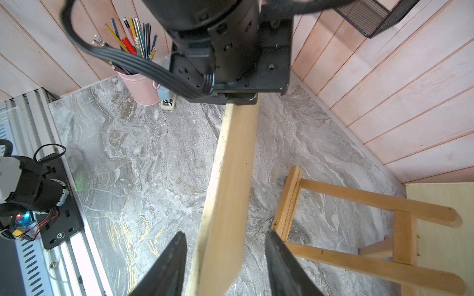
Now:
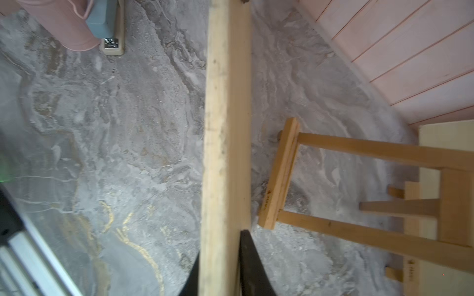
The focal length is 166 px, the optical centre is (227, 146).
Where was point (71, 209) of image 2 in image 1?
[119, 218]
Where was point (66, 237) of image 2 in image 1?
[111, 242]
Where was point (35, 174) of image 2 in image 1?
[99, 188]
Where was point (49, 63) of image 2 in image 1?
[124, 112]
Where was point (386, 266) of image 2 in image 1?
out of view
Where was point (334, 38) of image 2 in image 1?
[331, 109]
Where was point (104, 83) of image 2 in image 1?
[157, 128]
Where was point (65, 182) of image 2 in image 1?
[118, 197]
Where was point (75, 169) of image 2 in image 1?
[127, 188]
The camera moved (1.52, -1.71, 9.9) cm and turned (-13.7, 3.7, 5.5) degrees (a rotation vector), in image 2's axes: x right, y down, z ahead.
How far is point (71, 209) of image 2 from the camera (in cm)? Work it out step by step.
Same point in image 1: (119, 218)
Lens distortion: small, but non-square pixels can throw off triangulation
Depth by eye ≈ 29.5 cm
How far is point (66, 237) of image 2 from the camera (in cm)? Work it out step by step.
Same point in image 1: (111, 242)
Lens distortion: small, but non-square pixels can throw off triangulation
Depth by eye ≈ 28.7 cm
